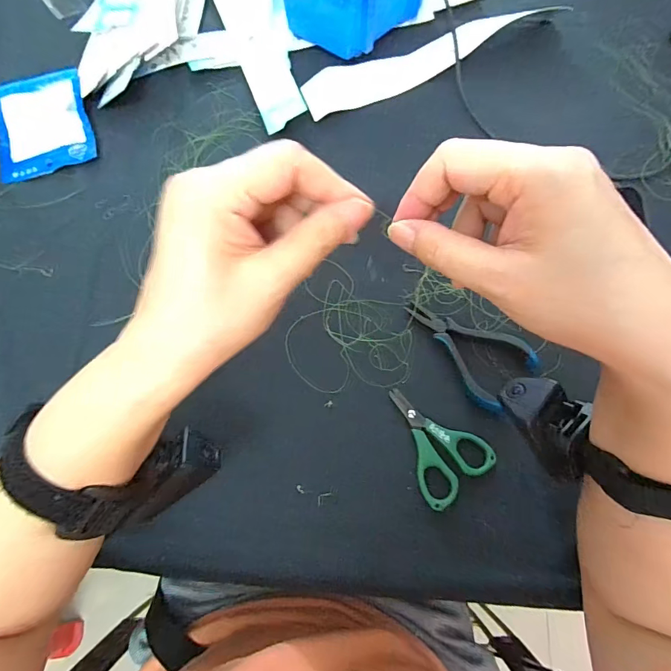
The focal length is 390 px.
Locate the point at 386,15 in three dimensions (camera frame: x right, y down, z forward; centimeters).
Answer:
(5.8, -36.3, 43.6)

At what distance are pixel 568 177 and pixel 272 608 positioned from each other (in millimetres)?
440

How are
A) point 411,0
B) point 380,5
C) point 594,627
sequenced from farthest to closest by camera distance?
point 411,0 > point 380,5 > point 594,627

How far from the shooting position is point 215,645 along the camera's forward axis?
0.355 metres

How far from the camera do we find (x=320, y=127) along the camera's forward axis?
0.430m

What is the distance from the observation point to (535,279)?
154mm

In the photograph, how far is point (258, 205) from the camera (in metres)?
0.165

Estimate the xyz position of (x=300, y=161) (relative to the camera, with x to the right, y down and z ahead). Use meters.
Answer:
(-0.015, -0.074, 0.165)

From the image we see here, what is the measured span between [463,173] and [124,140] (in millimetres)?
407

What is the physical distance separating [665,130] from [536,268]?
45.6 cm

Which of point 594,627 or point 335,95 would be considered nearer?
point 594,627

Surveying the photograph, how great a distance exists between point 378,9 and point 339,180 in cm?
37.2

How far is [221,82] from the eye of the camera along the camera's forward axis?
44.5 cm

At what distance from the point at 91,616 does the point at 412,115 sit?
1.254 meters

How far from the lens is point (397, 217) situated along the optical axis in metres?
0.194

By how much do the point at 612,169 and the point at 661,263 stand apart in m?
0.352

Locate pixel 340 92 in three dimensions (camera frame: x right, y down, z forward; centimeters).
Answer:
(0.5, -27.7, 43.9)

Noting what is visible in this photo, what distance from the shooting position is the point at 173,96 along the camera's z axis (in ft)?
1.442

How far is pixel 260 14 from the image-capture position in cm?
46.6

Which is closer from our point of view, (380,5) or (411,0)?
(380,5)

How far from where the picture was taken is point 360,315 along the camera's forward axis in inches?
14.12

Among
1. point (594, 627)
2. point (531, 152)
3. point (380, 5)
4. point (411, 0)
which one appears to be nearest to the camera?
point (531, 152)

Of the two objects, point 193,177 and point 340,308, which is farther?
point 340,308
